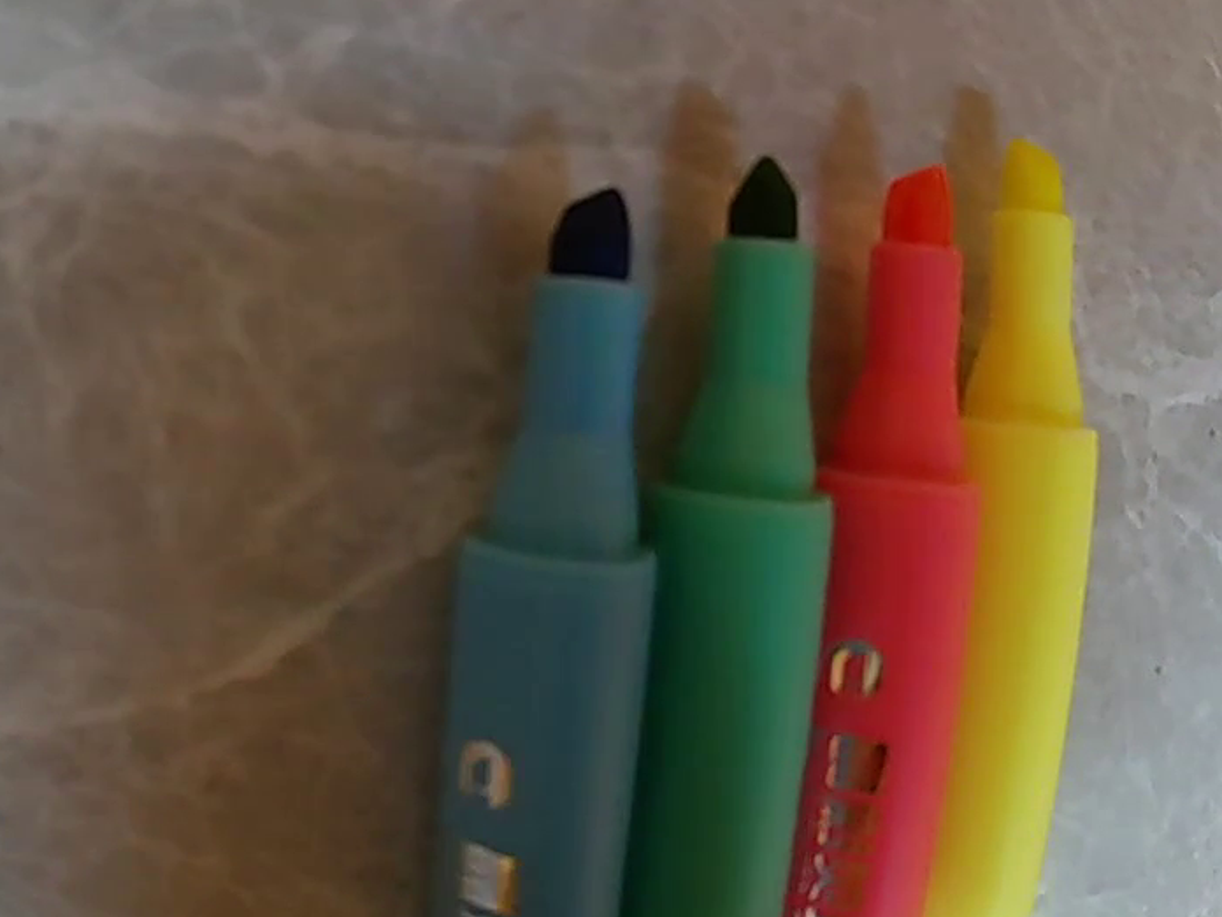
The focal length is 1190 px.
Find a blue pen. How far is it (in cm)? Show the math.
Location: (559, 573)
Edge pixels: (448, 713), (637, 731)
Size in the image = √((637 − 448)² + (731 − 713)²) = 190 px
Actual size ≈ 1.4 cm
Distance = focal length × actual size / size in the image = 1190 × 1.4 / 190 = 8.8 cm
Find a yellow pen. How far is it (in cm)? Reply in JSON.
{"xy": [1035, 455], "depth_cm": 9.4}
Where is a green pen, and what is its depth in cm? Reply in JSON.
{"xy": [738, 517], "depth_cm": 8.4}
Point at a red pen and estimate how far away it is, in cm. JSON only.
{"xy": [901, 573], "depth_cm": 9.0}
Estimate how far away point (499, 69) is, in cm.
8.8
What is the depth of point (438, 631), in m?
0.09
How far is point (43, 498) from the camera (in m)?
0.08
